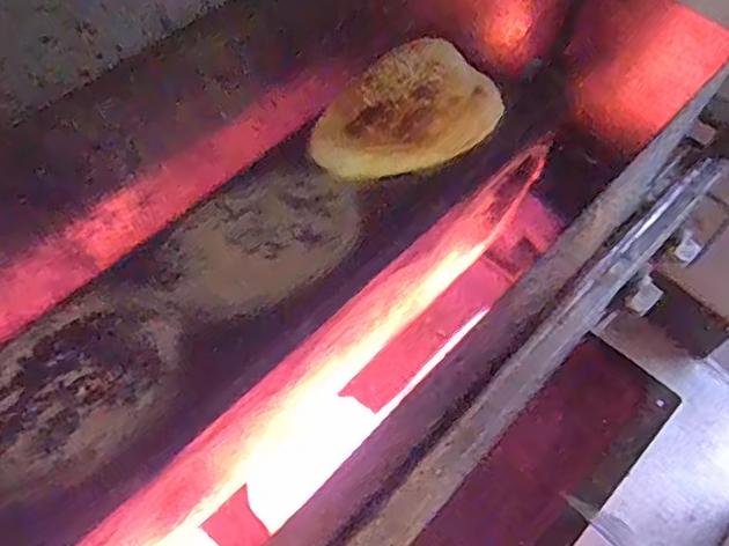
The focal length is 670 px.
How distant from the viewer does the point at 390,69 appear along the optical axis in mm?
507

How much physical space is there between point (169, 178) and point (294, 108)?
114mm

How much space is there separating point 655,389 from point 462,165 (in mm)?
344

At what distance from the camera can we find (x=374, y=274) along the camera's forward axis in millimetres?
418

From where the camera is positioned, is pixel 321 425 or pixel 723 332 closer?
pixel 321 425

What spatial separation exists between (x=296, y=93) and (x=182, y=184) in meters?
0.12

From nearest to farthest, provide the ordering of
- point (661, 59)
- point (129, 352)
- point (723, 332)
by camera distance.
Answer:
point (129, 352), point (661, 59), point (723, 332)

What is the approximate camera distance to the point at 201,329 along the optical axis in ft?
1.32

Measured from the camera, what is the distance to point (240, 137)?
531 mm

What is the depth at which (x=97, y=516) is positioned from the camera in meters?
0.35

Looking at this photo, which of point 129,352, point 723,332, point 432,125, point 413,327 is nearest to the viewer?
point 129,352

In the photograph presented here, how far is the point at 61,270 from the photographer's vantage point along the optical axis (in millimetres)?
493

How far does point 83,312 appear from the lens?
0.46 metres

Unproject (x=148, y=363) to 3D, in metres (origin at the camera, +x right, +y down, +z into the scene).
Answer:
(-0.127, 0.053, 0.394)

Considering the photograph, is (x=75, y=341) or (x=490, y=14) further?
(x=490, y=14)

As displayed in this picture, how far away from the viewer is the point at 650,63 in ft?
1.78

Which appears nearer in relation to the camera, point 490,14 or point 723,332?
point 490,14

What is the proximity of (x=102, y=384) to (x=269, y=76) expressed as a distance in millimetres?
266

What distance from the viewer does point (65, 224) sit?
489mm

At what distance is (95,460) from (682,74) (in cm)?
50.4

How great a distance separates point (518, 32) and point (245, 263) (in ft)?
1.16

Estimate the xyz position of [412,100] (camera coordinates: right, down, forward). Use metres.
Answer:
(0.035, -0.124, 0.482)

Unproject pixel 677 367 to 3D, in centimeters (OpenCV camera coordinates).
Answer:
(61.2, 18.4, 130.9)
